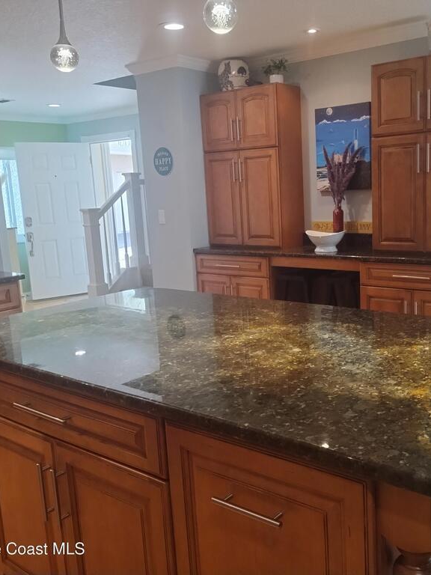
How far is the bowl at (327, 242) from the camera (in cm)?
389.8
